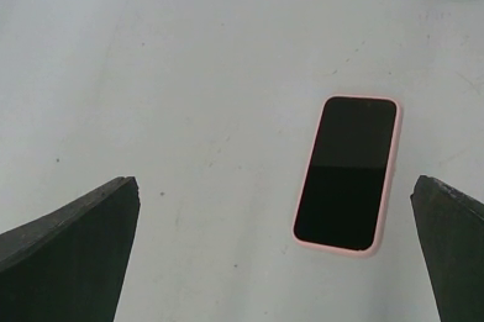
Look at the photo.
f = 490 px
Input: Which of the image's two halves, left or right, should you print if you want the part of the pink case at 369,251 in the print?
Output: right
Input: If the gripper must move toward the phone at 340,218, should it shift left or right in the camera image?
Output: right
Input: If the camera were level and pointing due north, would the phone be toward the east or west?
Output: east
